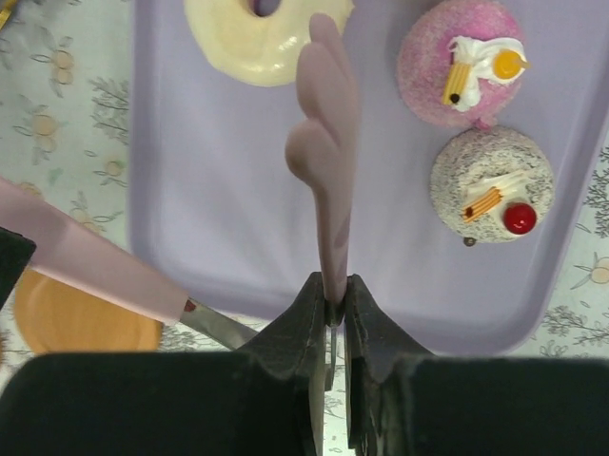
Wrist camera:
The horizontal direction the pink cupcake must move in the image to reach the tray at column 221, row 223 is left.
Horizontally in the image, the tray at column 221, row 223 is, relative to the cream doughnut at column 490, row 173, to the left.
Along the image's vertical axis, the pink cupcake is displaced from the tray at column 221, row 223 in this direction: up.
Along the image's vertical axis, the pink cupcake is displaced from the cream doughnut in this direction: up.
